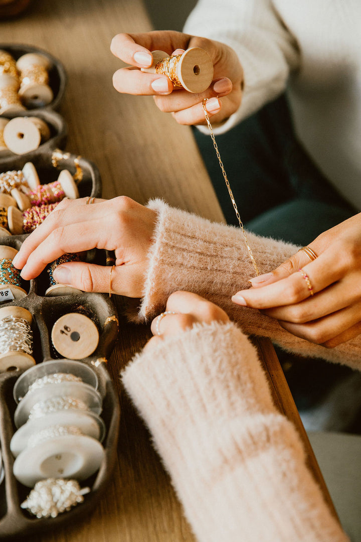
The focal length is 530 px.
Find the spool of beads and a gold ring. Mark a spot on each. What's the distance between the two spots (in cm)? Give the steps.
Spool of beads: pixel (184, 69), depth ≈ 39.7 cm
Gold ring: pixel (110, 280), depth ≈ 38.9 cm
Difference in the image plane ≈ 16.6 cm
Depth difference = 39.7 - 38.9 = 0.8 cm
Total distance = sqrt(difference in the image plane^2 + depth difference^2) = sqrt(16.6^2 + 0.8^2) = 16.6 cm
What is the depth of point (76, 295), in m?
0.389
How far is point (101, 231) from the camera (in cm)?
39.1
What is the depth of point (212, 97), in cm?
46.4
